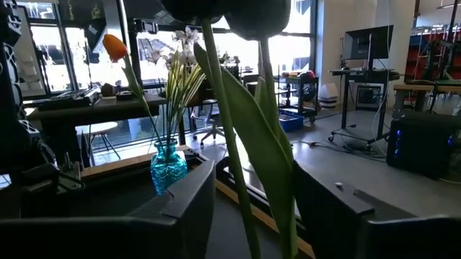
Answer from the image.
The width across the orange-yellow tulip at pixel (114,46) works out to 1.2 in.
The range from the camera to the dark tulip at pixel (256,17) is 4.4 in.
By my estimate, the orange-yellow tulip at pixel (114,46) is 15.8 in from the camera.
Relative to the camera, the stem at pixel (217,76) sits at a depth of 4.2 in.
